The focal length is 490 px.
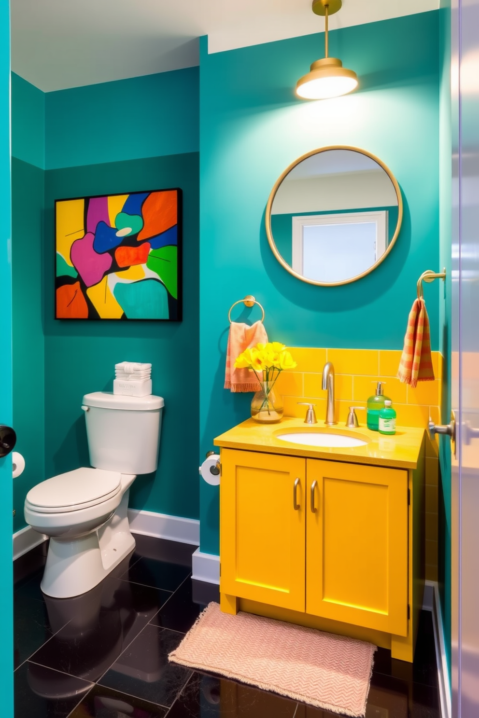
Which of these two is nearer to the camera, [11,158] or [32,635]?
[32,635]

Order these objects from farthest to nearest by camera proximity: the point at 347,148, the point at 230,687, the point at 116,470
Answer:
the point at 116,470 → the point at 347,148 → the point at 230,687

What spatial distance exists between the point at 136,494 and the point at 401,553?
1.66 meters

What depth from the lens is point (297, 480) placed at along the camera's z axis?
5.95ft

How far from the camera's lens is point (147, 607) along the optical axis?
6.98ft

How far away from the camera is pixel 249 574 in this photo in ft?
6.38

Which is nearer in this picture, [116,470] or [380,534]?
[380,534]

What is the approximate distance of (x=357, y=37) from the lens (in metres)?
2.08

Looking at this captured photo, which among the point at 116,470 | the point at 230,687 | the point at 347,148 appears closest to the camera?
the point at 230,687

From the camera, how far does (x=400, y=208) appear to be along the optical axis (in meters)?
2.04

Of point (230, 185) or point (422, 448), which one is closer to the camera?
point (422, 448)

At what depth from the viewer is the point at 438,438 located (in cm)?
205

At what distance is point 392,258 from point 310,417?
2.52 feet

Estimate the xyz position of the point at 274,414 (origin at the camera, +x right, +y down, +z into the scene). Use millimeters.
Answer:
(158, 248, 2170)

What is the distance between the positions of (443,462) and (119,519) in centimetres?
173

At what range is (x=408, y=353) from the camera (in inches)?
73.7

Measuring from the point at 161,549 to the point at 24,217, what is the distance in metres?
2.06

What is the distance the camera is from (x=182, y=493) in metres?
2.76

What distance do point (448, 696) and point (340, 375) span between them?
1.20 metres

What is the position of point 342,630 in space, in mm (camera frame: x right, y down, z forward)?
(397, 1054, 1892)

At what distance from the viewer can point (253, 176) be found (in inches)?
89.8

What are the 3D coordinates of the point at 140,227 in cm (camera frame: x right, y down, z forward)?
(-56, -73, 273)

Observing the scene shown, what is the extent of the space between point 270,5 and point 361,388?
5.53ft
